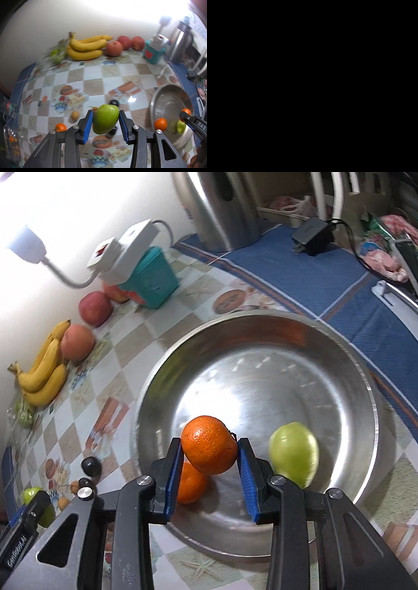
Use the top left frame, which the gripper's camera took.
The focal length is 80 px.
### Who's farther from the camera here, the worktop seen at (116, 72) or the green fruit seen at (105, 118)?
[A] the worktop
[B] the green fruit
A

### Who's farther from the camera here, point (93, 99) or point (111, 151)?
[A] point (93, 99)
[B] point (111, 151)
A

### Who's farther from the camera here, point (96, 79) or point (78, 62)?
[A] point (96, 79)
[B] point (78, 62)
B

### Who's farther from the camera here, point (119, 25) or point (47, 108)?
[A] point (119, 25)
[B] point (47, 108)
A

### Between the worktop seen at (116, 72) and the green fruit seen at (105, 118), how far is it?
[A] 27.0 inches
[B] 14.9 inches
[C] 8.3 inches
C

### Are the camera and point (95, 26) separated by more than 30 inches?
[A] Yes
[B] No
B

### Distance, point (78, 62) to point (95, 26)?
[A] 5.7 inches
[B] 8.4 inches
B

